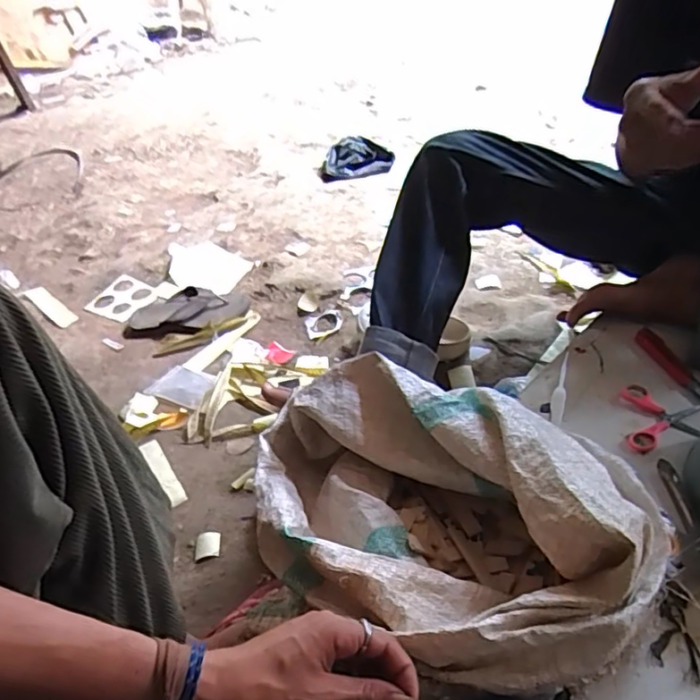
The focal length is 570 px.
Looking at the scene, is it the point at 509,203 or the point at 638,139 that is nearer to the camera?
the point at 638,139

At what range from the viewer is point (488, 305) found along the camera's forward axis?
3.717 ft

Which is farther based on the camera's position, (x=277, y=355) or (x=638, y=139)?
(x=277, y=355)

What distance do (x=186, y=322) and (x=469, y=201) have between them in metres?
0.67

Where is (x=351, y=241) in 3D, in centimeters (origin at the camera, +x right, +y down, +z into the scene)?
(1.6, -23.9, 143.0)

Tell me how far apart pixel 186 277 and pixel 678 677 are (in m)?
1.31

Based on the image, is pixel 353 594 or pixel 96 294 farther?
pixel 96 294

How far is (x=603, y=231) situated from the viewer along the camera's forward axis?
866 mm

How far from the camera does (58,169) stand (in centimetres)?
205.8

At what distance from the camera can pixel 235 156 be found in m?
1.96

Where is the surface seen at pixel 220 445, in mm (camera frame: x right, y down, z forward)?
(-218, 173, 1015)

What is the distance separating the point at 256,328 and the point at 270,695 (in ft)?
3.22

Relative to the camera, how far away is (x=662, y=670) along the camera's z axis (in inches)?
17.45

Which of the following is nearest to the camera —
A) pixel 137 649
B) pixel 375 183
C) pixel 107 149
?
pixel 137 649

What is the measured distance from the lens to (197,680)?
1.082 feet

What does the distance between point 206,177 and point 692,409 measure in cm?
156.8

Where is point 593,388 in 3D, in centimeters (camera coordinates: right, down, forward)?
(34.0, 5.4, 76.5)

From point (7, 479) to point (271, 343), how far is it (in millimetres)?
866

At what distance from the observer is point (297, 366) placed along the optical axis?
1170 mm

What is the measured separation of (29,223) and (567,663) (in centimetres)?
180.8

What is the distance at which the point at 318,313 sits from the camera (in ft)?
4.16

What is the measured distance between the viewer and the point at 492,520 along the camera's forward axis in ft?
1.94

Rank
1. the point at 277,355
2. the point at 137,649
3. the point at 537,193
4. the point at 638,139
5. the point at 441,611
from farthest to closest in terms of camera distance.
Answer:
the point at 277,355 > the point at 537,193 > the point at 638,139 > the point at 441,611 > the point at 137,649
